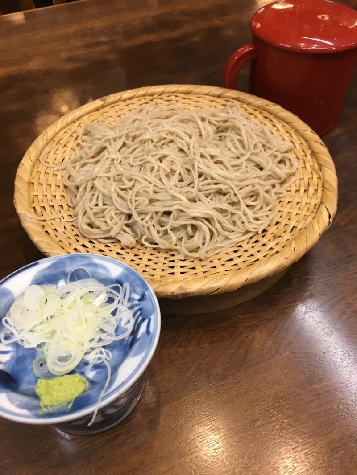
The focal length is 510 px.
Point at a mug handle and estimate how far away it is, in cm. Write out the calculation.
Position in the image: (238, 64)
Opposite edges: (223, 85), (251, 44)
Apparent size = sqrt((251 - 223)^2 + (85 - 44)^2) = 50 px
Actual size ≈ 4.2 cm
Distance from the camera = focal length * actual size / apparent size = 510 * 4.2 / 50 = 42.8 cm
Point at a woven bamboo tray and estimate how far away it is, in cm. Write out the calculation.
Position in the image: (162, 265)
Opposite edges: (16, 185), (330, 220)
Apparent size = sqrt((330 - 16)^2 + (220 - 185)^2) = 316 px
Actual size ≈ 22.7 cm
Distance from the camera = focal length * actual size / apparent size = 510 * 22.7 / 316 = 36.6 cm
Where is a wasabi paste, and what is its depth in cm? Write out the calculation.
Position in the image: (59, 391)
Opposite edges: (40, 400), (86, 380)
Apparent size = sqrt((86 - 40)^2 + (400 - 380)^2) = 50 px
Actual size ≈ 2.5 cm
Distance from the camera = focal length * actual size / apparent size = 510 * 2.5 / 50 = 25.5 cm
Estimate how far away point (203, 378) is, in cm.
31.8
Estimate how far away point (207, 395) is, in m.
0.312
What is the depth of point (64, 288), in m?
0.290
